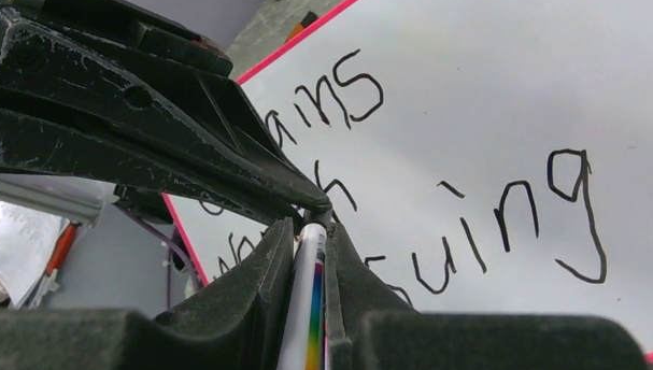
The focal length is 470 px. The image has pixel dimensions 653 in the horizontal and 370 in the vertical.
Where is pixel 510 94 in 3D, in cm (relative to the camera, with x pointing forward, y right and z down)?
(29.3, 11.7, -5.8)

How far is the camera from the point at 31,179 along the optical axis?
77.1cm

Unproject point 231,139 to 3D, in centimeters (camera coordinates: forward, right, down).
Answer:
(18.8, -3.8, -1.8)

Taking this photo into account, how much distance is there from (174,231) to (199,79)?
19.84 inches

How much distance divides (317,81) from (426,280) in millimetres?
167

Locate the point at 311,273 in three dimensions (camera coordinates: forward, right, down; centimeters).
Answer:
(11.9, -0.4, 2.2)

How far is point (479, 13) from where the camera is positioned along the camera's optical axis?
11.53 inches

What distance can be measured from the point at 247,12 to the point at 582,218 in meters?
0.66

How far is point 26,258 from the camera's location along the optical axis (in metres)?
0.96

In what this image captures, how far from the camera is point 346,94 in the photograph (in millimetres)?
342

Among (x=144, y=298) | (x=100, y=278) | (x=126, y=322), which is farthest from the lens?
(x=100, y=278)

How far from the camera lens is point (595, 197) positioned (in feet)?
0.93

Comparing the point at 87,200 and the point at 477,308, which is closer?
the point at 477,308

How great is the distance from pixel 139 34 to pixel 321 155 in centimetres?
19.6

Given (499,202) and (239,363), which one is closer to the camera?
(239,363)

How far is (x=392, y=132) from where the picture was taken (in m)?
0.33

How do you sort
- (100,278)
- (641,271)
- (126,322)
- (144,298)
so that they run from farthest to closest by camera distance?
1. (100,278)
2. (144,298)
3. (641,271)
4. (126,322)

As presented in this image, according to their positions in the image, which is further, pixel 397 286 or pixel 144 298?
pixel 144 298

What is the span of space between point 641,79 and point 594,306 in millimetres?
140

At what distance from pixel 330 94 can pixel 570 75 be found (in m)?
0.16

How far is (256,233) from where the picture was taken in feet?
1.33

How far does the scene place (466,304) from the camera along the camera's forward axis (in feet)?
1.08

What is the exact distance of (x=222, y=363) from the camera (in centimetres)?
5.3
